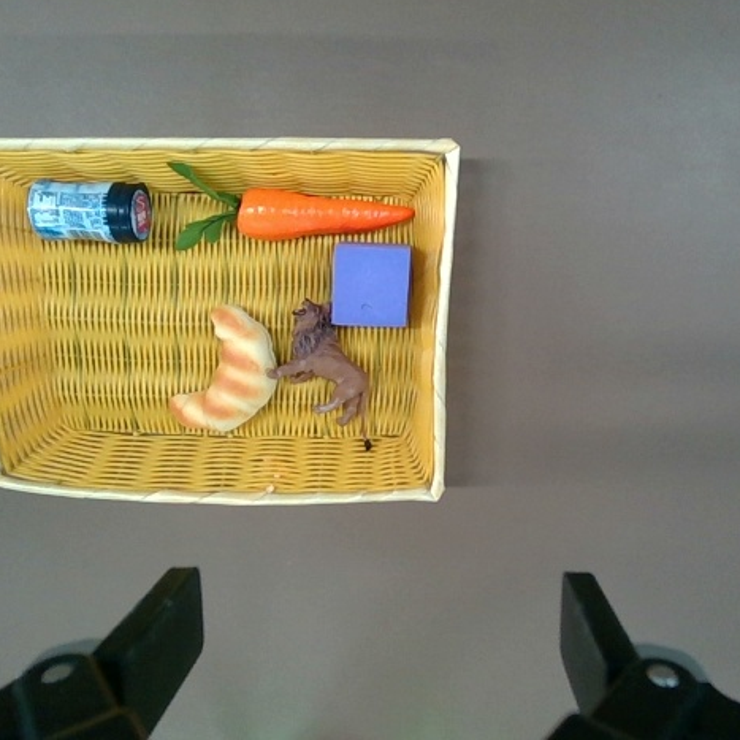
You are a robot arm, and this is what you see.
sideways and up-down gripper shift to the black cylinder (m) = 0.25 left; 0.14 up
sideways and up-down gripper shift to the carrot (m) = 0.07 left; 0.14 up
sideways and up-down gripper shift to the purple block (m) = 0.03 left; 0.08 up
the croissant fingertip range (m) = 0.39
